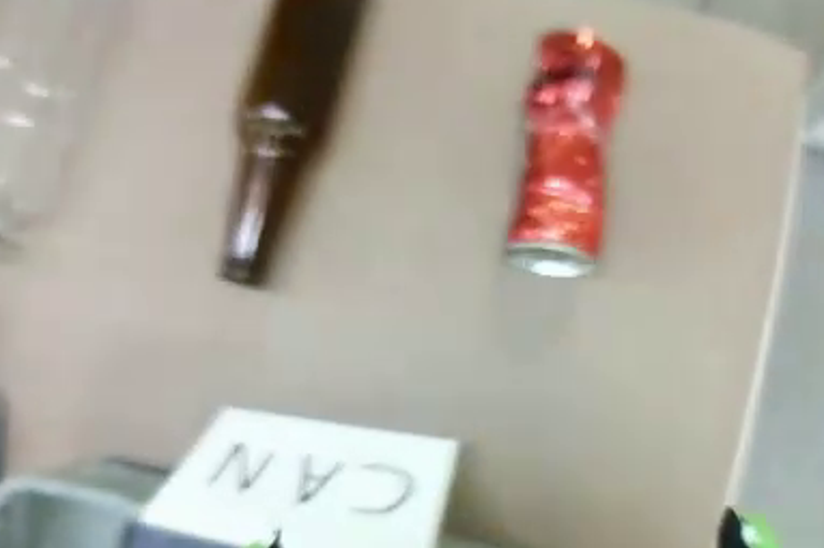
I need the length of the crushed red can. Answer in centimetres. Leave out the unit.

13.5

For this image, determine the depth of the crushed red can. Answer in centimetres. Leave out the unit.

39.2

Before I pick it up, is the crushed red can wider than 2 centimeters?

Yes.

